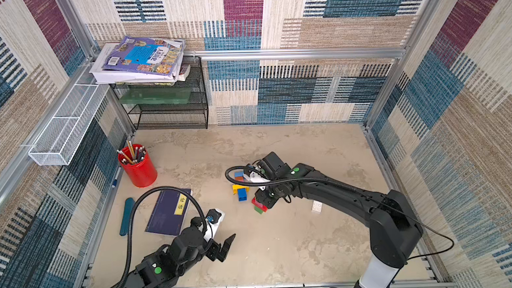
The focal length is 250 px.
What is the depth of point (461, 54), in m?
0.741
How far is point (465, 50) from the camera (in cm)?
72.6
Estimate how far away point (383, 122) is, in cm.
115.8
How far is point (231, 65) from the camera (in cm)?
102.6
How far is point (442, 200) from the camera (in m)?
0.831
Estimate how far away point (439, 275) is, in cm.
85.1
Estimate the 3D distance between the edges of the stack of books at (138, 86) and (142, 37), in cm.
21.5
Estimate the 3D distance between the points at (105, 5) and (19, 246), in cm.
75.8
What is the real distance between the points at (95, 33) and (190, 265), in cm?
85.6
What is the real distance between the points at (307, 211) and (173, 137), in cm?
69.4
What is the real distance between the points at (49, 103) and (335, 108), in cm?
113.5
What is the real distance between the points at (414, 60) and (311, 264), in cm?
84.0
